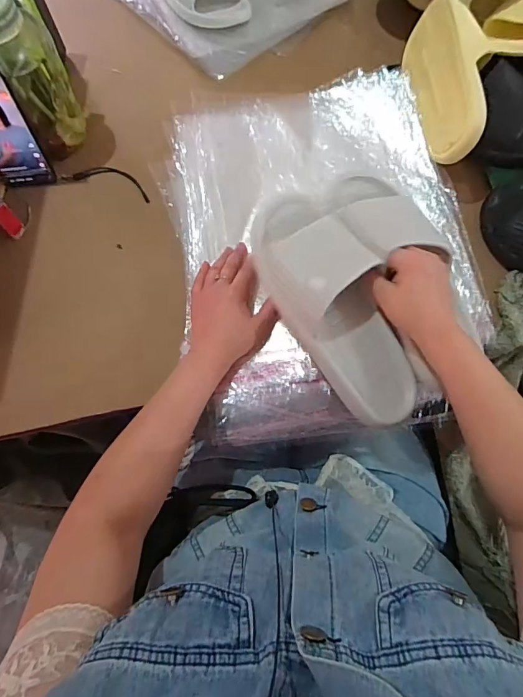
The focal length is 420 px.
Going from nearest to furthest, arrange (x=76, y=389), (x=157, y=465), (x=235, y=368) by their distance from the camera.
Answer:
(x=157, y=465) → (x=235, y=368) → (x=76, y=389)

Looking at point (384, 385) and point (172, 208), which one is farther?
point (172, 208)

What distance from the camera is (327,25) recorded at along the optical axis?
72.2 cm

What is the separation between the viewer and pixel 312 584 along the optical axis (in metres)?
0.30

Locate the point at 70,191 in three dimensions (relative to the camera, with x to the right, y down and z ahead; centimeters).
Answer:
(-27.1, -22.2, 60.1)

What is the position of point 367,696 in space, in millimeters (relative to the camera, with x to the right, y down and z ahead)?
(53, 175, 213)

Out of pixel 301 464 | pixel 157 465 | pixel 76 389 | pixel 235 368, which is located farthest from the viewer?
pixel 301 464

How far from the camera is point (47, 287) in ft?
1.76

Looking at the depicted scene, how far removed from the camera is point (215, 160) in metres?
0.57

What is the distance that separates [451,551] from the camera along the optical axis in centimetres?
67.0

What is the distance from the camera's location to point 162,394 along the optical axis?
46.6 cm

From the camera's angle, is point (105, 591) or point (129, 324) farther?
point (129, 324)

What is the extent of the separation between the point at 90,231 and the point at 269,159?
26.2cm

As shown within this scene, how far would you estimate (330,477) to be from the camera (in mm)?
526

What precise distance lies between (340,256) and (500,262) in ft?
0.87

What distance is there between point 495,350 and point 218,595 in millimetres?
448

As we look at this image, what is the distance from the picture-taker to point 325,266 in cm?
43.7

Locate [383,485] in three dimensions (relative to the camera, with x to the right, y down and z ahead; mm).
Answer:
(156, 176, 546)

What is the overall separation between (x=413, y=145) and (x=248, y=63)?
1.037 ft

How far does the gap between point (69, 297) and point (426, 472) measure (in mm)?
547

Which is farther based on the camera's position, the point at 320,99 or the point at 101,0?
the point at 101,0

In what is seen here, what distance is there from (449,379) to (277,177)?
355 millimetres

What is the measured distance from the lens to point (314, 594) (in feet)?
0.95
